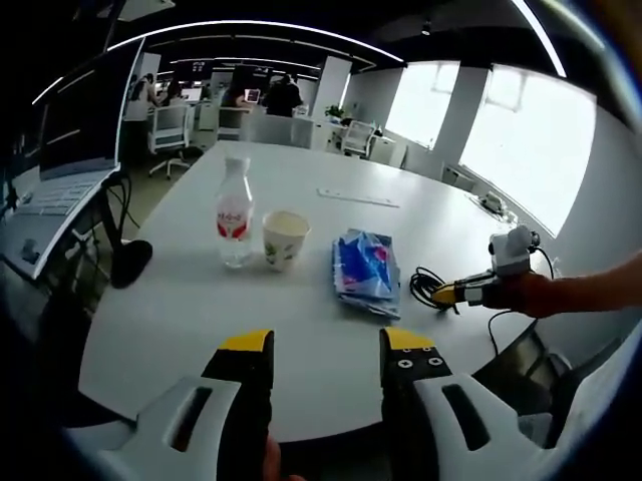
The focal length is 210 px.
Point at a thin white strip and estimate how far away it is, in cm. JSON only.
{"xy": [358, 196], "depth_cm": 68.0}
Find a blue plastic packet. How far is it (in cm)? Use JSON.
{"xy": [364, 268], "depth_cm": 32.9}
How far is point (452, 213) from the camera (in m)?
0.846
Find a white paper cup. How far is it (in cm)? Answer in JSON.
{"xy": [285, 238], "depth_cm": 29.3}
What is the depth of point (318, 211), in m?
0.534
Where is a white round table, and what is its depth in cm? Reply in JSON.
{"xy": [182, 321], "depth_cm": 21.5}
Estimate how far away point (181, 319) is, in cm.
21.6
